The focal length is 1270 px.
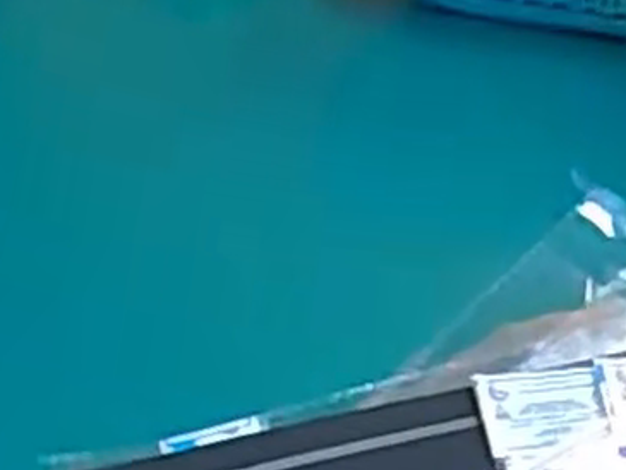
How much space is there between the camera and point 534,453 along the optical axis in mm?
355

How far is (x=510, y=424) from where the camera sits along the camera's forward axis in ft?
1.212

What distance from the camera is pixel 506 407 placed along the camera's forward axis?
374 millimetres

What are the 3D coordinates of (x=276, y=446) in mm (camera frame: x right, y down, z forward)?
(-10, 61, 370)

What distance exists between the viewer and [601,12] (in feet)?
1.732

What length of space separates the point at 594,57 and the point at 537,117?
0.182 feet

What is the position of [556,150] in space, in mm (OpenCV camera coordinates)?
(114, -40, 588)

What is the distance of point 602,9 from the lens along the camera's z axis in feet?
1.722

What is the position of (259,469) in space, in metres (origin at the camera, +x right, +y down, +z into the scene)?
(-0.015, 0.066, 0.363)

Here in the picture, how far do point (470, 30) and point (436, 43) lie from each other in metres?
0.033

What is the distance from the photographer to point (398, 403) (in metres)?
0.380

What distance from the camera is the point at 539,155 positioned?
23.87 inches

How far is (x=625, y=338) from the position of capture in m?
0.395

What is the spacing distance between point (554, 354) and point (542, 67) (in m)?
0.201

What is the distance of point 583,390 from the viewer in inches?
14.85
